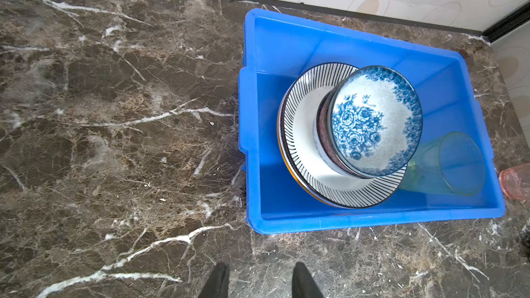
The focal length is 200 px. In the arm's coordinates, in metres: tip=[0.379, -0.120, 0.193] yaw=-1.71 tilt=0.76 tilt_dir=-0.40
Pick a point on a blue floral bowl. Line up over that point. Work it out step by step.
Blue floral bowl: at (370, 111)
Where the gripper would land: (225, 239)
Gap right in the image ≈ 0.179 m
Gap up in the image ≈ 0.155 m
Image right, in the arm's axes = (cos(yaw), sin(yaw)) = (cos(-1.71), sin(-1.71)) = (-0.139, -0.990)
Image up, in the arm's axes = (-sin(yaw), cos(yaw)) = (0.990, -0.139)
Move = gap right · image right + gap up · image up = 0.179 · (-0.139, -0.990) + 0.155 · (0.990, -0.139) = (0.129, -0.199) m
Goal = tip + move = (0.379, -0.120) + (0.129, -0.199) = (0.508, -0.319) m
Distance to move = √(0.129² + (-0.199)²) = 0.237 m
Lined up to begin with (within 0.02 m)? 0.237 ≥ 0.02, so no
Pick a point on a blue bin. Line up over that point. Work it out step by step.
Blue bin: at (288, 43)
Where the gripper would land: (225, 239)
Gap right in the image ≈ 0.071 m
Gap up in the image ≈ 0.245 m
Image right, in the arm's axes = (cos(yaw), sin(yaw)) = (cos(-1.71), sin(-1.71)) = (-0.139, -0.990)
Image up, in the arm's axes = (-sin(yaw), cos(yaw)) = (0.990, -0.139)
Move = gap right · image right + gap up · image up = 0.071 · (-0.139, -0.990) + 0.245 · (0.990, -0.139) = (0.233, -0.104) m
Goal = tip + move = (0.379, -0.120) + (0.233, -0.104) = (0.612, -0.224) m
Distance to move = √(0.233² + (-0.104)²) = 0.255 m
Lined up to begin with (within 0.02 m)? 0.255 ≥ 0.02, so no
